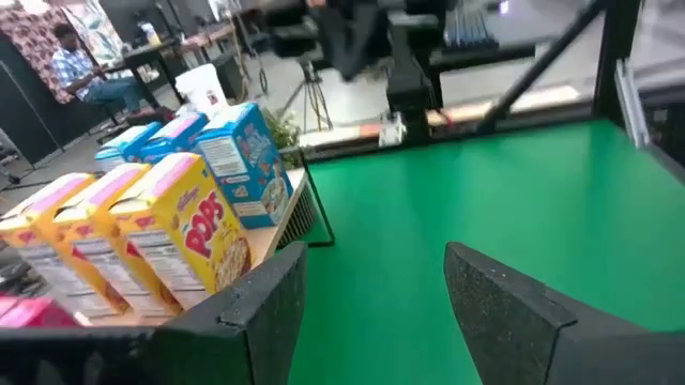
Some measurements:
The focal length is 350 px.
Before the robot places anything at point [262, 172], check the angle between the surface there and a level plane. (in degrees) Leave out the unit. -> 89
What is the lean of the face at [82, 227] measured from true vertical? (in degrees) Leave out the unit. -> 5
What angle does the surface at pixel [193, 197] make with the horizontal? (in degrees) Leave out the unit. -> 89
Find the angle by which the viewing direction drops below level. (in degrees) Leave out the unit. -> 33
